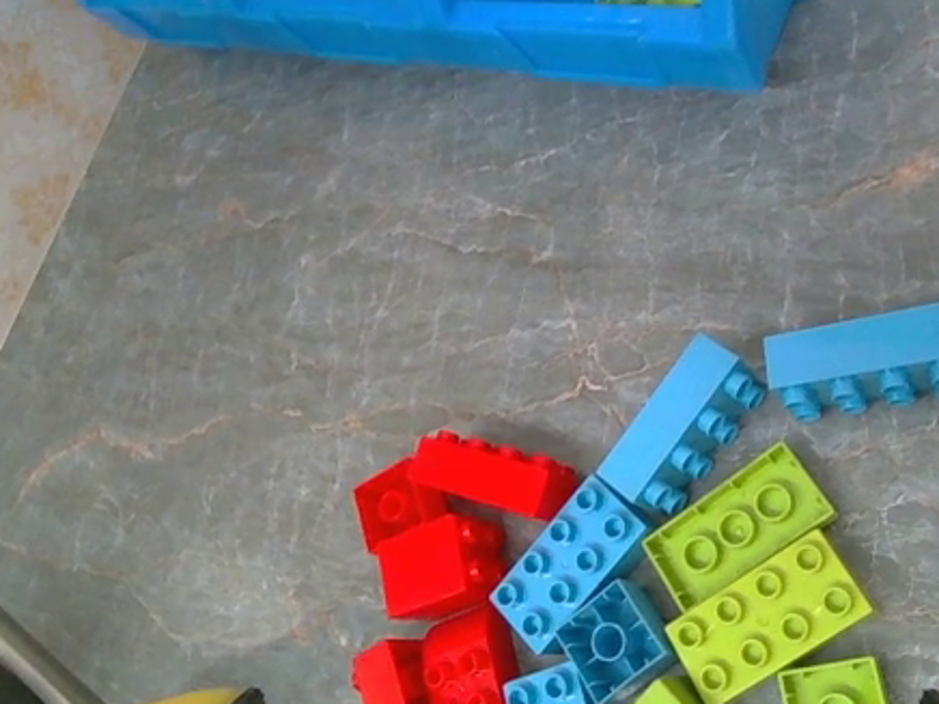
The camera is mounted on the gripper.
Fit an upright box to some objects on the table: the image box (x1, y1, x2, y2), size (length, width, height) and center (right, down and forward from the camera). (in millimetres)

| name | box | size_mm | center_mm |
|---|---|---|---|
| blue toy brick | [597, 334, 765, 517] | [63, 27, 32] | [81, 30, 301] |
| red toy brick | [377, 515, 508, 620] | [46, 35, 32] | [-6, 90, 340] |

